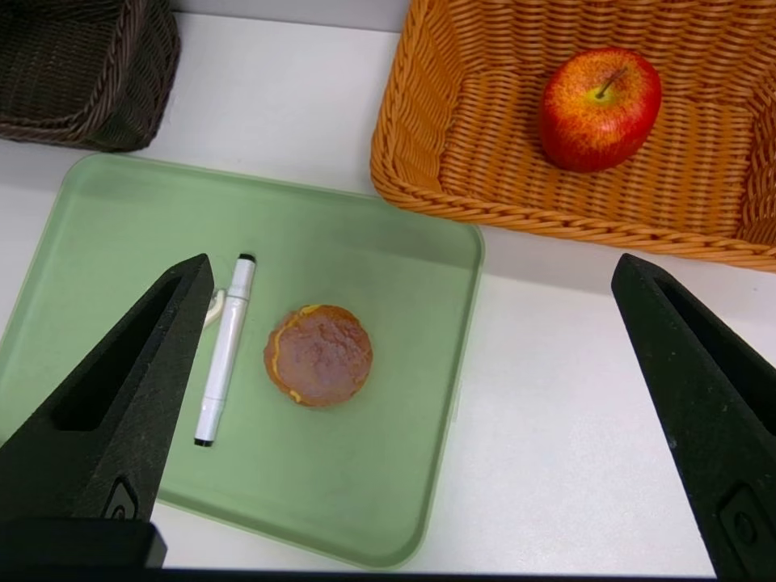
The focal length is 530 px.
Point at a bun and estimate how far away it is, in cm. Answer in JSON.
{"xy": [317, 355], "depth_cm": 35.4}
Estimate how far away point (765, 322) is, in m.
0.372
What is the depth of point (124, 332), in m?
0.089
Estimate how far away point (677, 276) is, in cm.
39.0
